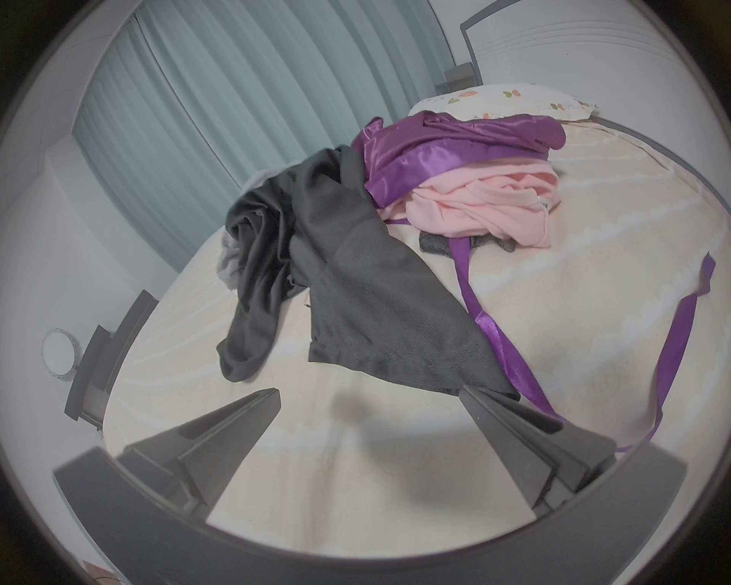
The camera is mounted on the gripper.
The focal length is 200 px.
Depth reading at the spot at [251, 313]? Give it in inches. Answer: approx. 7.4 in
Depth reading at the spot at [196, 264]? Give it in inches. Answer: approx. 29.0 in
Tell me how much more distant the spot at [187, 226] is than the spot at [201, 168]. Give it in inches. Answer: approx. 14.5 in
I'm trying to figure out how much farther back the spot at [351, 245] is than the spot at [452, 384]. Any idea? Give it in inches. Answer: approx. 2.6 in
